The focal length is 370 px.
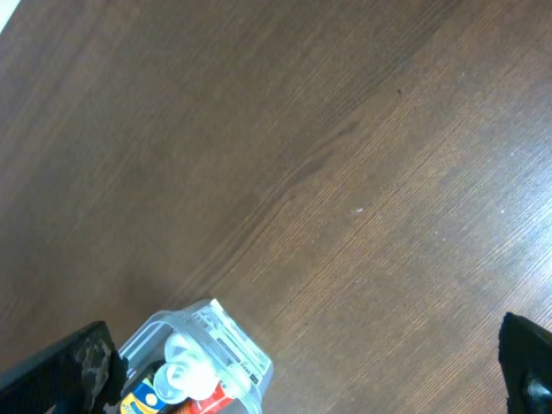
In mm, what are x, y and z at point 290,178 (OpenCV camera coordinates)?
(16, -30, 395)

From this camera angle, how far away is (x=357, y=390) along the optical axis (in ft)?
1.265

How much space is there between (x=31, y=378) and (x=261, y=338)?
360 mm

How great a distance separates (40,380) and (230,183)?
0.347 meters

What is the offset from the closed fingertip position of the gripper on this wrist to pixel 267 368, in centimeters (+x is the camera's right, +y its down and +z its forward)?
(-1.3, 13.9, 30.7)

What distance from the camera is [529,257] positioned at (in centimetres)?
34.0

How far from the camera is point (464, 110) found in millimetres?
350

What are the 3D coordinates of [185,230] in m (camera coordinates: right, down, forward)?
(-0.102, 0.027, 0.428)

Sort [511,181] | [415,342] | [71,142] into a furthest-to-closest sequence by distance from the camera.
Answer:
[71,142], [415,342], [511,181]

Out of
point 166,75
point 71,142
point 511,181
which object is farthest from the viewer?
point 71,142

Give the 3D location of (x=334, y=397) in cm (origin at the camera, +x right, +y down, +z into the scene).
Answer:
(6.2, 20.2, 39.2)

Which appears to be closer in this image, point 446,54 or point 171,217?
point 446,54

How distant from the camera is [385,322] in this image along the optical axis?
1.232 feet

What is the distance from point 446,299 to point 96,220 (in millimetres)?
404

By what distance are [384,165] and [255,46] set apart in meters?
0.187

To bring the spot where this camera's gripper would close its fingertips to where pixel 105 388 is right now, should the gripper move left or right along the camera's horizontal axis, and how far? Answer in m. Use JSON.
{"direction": "left", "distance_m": 0.043}

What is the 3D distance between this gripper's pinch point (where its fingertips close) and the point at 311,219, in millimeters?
299

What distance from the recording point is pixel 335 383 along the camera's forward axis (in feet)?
1.283

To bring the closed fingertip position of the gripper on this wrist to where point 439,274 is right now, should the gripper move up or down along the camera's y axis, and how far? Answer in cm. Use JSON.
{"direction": "down", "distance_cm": 3.2}

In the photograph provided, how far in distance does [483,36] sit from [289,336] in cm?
35.8

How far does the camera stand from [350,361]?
0.386 metres

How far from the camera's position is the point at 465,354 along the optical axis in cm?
35.7

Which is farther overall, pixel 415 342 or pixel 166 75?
pixel 166 75

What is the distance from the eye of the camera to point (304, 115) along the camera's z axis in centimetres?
38.9

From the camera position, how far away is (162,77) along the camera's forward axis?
429mm

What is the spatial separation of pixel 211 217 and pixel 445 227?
0.807 ft
